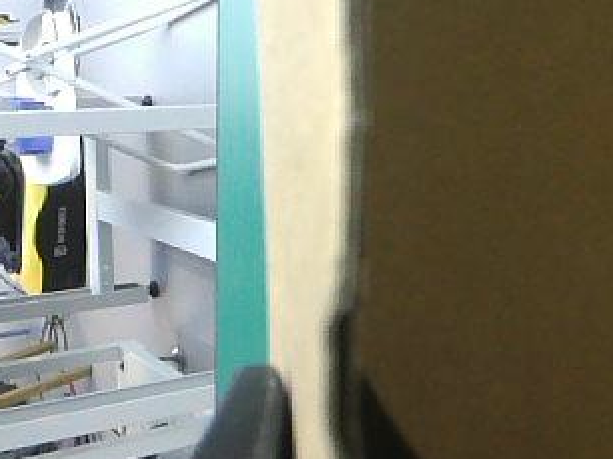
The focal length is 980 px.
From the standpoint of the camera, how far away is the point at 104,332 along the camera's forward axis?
3.363 metres

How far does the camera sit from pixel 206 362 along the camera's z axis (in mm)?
2712

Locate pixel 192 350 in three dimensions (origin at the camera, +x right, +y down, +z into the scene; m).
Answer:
(-0.319, 0.338, 2.786)

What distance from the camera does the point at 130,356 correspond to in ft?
9.616

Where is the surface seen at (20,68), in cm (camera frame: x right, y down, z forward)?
(-66.5, -37.5, 227.5)

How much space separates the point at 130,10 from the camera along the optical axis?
9.507ft

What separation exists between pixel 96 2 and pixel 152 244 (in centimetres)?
83.0

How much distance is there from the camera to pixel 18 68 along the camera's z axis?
7.490 ft

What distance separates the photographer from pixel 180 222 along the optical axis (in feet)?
8.204

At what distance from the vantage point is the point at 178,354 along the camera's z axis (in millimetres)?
2871

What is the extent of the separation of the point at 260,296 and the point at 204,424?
176.9 centimetres

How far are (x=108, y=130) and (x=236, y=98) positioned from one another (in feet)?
4.468

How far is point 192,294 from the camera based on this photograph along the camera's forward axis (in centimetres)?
275.0

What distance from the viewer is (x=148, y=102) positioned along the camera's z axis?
9.272 feet

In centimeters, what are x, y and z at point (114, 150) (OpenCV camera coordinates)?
(-57.4, -23.7, 293.4)
